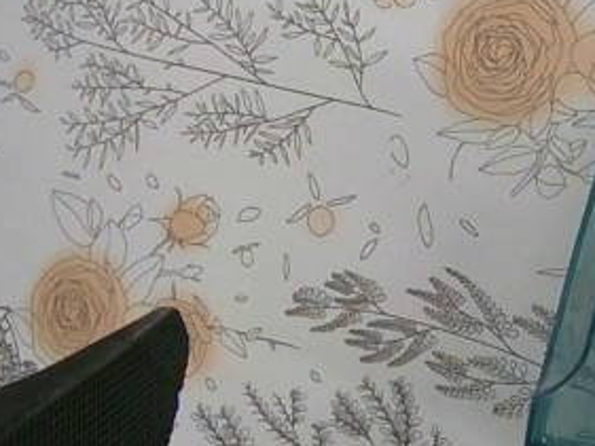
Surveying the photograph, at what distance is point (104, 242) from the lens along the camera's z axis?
30.1 cm

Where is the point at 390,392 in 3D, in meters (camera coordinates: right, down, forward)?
(0.028, 0.051, 0.250)

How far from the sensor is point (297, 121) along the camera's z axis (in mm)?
271

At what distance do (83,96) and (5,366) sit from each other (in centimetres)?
10.1

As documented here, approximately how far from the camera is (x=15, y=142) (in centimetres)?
32.2

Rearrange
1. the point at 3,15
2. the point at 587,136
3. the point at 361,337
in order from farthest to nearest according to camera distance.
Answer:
the point at 3,15 > the point at 361,337 > the point at 587,136

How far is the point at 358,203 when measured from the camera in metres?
0.260

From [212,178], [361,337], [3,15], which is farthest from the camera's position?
[3,15]

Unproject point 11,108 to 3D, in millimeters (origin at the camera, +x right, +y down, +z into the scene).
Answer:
(-103, -42, 324)

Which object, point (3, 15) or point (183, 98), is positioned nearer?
point (183, 98)

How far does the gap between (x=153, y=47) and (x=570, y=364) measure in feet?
0.655

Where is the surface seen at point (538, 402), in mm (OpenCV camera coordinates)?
(45, 34, 150)

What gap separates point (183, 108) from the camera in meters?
0.291

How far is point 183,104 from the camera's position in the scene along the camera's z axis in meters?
0.291

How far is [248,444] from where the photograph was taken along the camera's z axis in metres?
0.270

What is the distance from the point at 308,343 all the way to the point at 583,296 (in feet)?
0.409

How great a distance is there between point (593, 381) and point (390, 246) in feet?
0.369

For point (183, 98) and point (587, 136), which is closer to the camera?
point (587, 136)

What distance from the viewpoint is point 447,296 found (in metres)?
0.245

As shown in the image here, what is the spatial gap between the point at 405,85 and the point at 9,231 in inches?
6.20

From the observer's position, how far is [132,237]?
0.972ft

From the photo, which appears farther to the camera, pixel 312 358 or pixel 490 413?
pixel 312 358

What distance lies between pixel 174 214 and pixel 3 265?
7.4 cm
